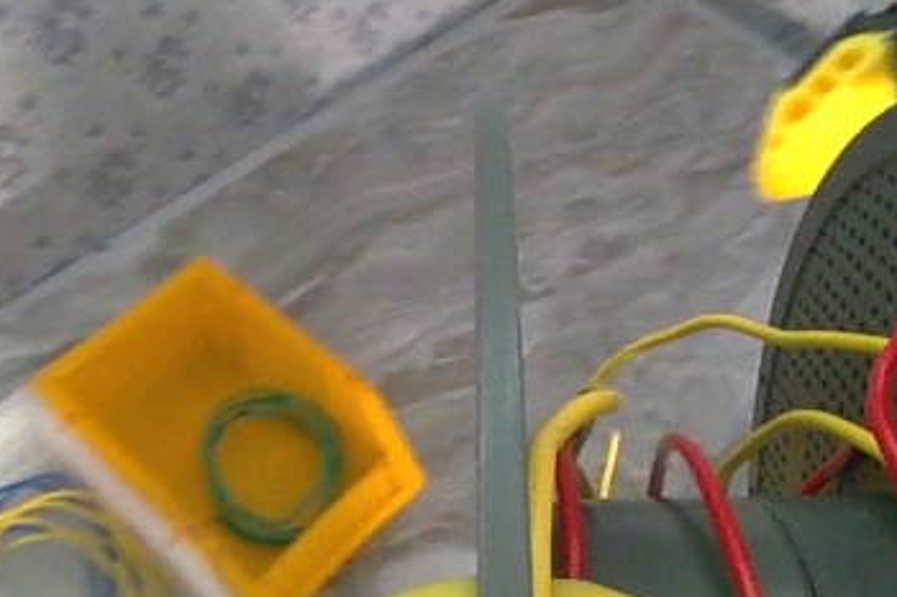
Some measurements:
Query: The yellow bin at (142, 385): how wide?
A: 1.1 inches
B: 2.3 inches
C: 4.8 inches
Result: C
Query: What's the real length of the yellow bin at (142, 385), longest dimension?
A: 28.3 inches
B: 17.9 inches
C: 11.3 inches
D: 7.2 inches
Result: D
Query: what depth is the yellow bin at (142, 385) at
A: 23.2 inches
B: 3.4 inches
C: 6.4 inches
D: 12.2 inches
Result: A
